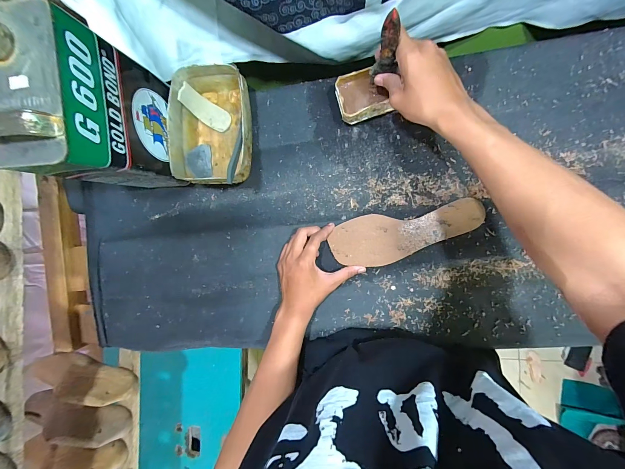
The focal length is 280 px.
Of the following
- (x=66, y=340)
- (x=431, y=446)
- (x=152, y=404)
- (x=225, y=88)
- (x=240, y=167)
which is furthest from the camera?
(x=152, y=404)

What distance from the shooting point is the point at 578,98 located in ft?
1.38

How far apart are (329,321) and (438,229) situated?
0.24m

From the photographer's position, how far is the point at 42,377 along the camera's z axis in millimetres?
565

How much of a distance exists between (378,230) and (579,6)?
2.239ft

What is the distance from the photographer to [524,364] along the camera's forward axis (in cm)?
126.6

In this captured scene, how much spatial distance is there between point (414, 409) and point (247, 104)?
1.488 feet

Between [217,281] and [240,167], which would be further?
[217,281]

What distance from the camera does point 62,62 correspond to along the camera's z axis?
0.28m

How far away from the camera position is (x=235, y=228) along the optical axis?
0.52 metres

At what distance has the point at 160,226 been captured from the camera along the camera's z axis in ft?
1.80

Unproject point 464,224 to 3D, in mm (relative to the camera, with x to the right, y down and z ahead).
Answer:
(236, -16, 436)

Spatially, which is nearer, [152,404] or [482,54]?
[482,54]

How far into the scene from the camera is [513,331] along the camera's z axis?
0.44 meters

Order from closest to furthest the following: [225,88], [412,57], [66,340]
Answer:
[412,57] → [225,88] → [66,340]

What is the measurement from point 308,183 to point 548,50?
41.7 centimetres

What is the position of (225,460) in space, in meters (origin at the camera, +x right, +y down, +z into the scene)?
(-0.104, 0.268, 0.333)

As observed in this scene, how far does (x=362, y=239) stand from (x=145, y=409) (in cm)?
84.7

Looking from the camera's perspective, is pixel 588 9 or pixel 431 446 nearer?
pixel 431 446

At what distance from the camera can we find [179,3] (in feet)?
1.76

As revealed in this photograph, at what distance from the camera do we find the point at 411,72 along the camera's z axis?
0.34 m

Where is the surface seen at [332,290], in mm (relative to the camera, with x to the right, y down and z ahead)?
(32, 89, 449)

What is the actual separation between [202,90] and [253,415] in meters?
0.52
